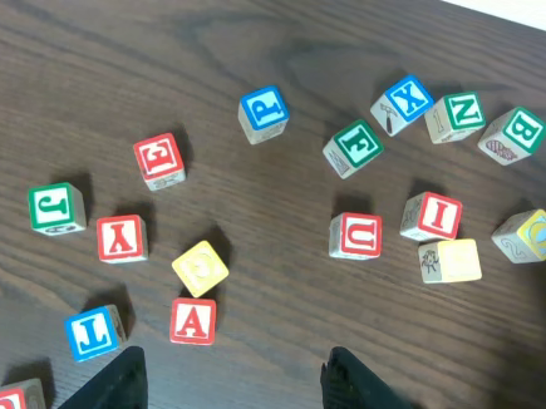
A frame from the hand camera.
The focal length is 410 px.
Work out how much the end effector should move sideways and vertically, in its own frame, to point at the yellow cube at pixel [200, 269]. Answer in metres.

Left: 0.022 metres; down: 0.081 metres

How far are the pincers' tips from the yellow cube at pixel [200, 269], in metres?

Roughly 0.192 metres

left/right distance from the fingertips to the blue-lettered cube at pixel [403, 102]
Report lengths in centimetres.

Right: 13.2 centimetres

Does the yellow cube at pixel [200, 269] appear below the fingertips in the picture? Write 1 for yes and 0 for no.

0

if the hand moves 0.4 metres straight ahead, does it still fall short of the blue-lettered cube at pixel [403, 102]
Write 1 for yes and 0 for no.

0

